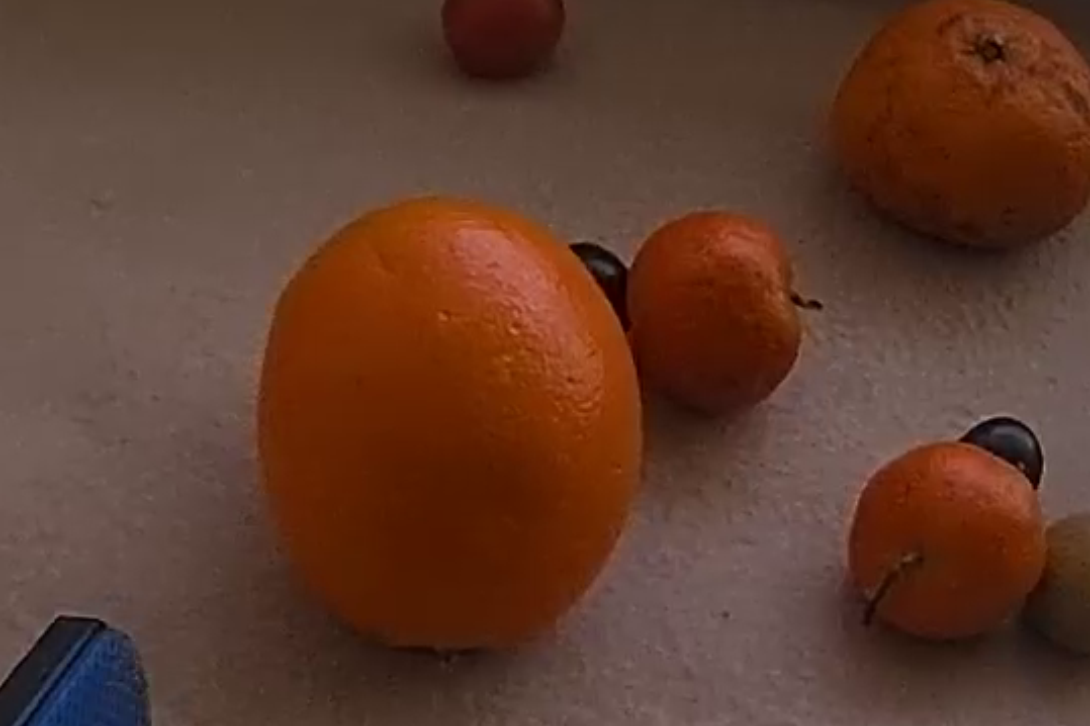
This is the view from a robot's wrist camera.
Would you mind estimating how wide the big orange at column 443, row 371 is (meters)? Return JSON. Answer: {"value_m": 0.062}
